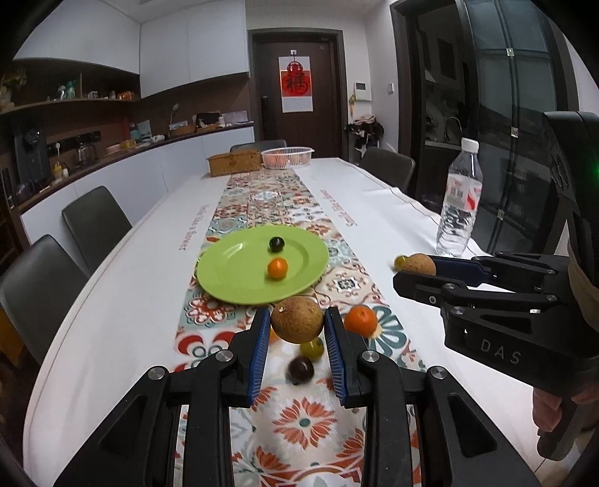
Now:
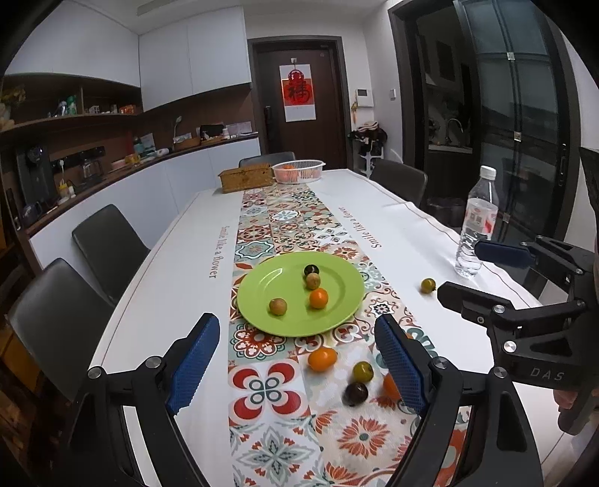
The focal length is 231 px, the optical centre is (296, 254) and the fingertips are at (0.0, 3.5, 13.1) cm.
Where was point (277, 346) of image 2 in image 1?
[228, 314]
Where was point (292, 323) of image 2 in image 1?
[246, 292]
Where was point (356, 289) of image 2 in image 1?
[319, 262]
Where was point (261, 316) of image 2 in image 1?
[216, 284]
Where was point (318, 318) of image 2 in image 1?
[273, 287]
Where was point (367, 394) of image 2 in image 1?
[313, 373]
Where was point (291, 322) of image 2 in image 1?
[244, 291]
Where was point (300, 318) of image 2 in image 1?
[255, 288]
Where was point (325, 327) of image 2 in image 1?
[278, 297]
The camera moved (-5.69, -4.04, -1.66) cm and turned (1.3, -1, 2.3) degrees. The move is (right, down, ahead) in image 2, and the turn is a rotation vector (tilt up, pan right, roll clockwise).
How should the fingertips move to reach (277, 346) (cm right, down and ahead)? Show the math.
Same point in image 1: (228, 314)
Lens distortion: too large to triangulate
Depth by eye ≈ 31.1 cm
Right of the camera ≈ -2.7 cm
Down from the camera ≈ 13.2 cm
Offset = (right, down, depth) - fingertips = (-2.7, 13.2, 31.1) - (0.0, 3.5, 13.1) = (-2.7, 9.7, 18.0) cm
If I closed now, would that point be between the fingertips? no
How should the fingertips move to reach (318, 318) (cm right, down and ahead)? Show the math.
Same point in image 1: (273, 287)
Lens distortion: small
Corrected for the turn = (273, 287) rotated by (-1.3, 1, -2.3) degrees = (278, 293)
Shift in x = 278 - 318 = -40 px
Pixels from centre = 278 - 296 = -18 px
Depth = (focal length * move right - pixels from centre * move ahead) / shift = (231 * (-5.69) - (-18) * (-1.66)) / (-40) = (-1314.39 - 29.88) / (-40) = -1344.27 / (-40) = 33.6 cm
Right of the camera ≈ 3.2 cm
Down from the camera ≈ 9.5 cm
Offset = (right, down, depth) - fingertips = (3.2, 9.5, 33.6) - (0.0, 3.5, 13.1) = (3.2, 6.0, 20.5) cm
If I closed now, would that point be between the fingertips? no
